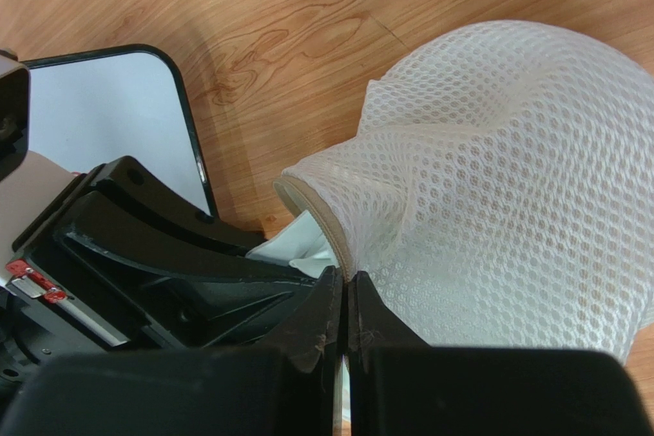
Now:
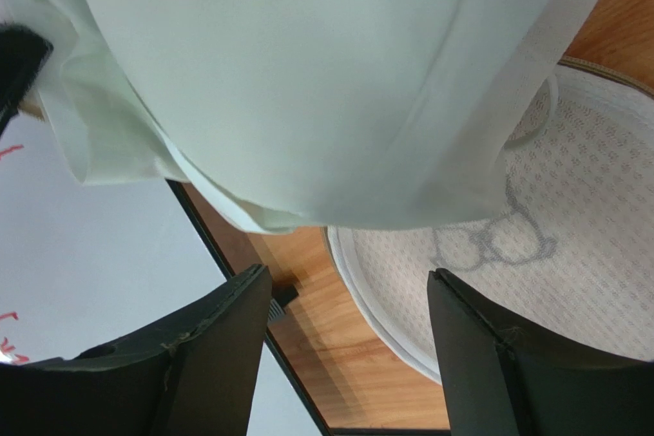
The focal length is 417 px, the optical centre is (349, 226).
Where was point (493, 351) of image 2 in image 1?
on the gripper
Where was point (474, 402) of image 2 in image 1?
on the gripper
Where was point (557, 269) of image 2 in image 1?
hidden
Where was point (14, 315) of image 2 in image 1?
hidden
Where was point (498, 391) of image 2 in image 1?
on the gripper
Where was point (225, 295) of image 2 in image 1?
on the gripper
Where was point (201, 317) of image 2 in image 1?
on the gripper
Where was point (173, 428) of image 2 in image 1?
on the gripper
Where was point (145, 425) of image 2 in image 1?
on the gripper
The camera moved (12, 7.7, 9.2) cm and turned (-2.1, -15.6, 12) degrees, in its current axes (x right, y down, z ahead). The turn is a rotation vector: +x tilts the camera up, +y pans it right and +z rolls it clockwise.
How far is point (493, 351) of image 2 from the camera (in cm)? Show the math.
Match in image 1: it moves with the camera, so can't triangulate
Depth ≈ 7.8 cm
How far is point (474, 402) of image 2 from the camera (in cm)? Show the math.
Match in image 1: it moves with the camera, so can't triangulate
Depth ≈ 9.1 cm
